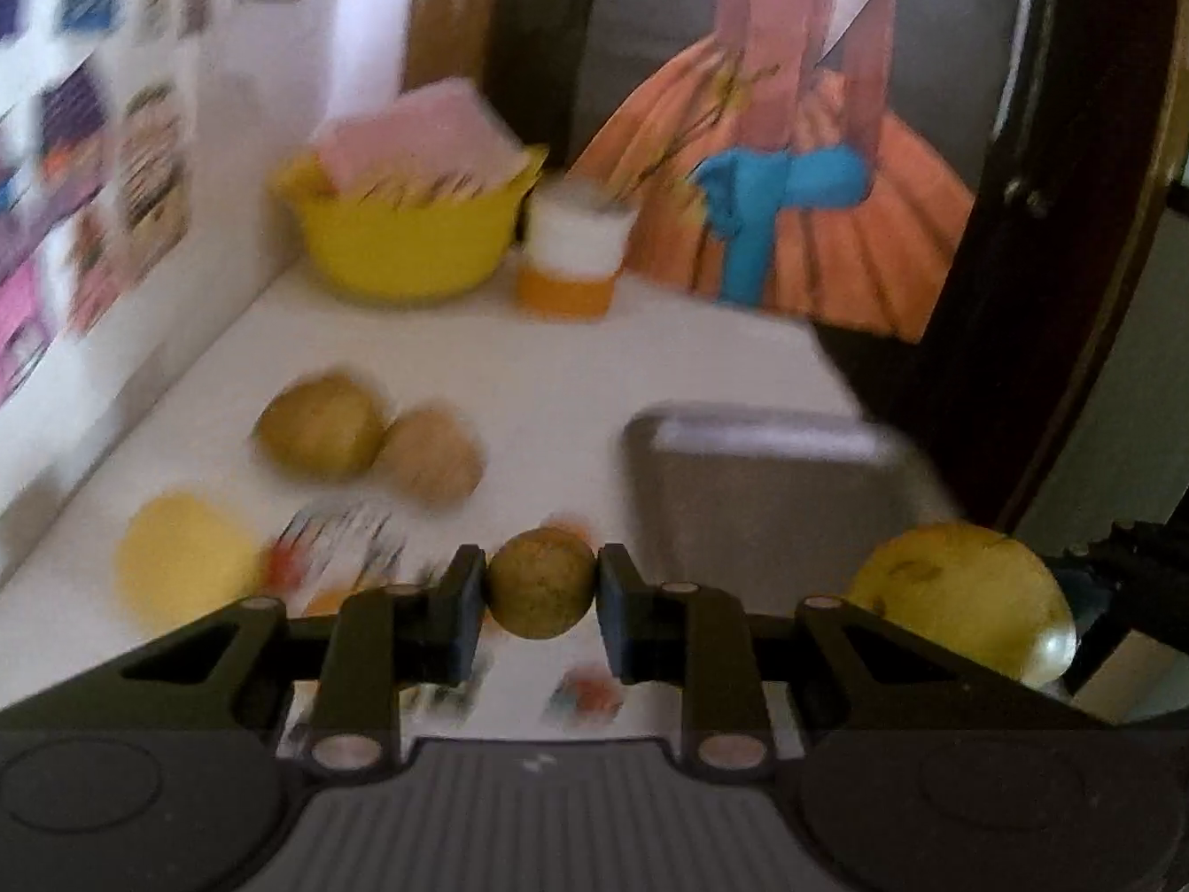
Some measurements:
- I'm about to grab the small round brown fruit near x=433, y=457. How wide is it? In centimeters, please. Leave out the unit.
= 4.9
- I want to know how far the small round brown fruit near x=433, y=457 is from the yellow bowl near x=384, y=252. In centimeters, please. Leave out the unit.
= 21.3
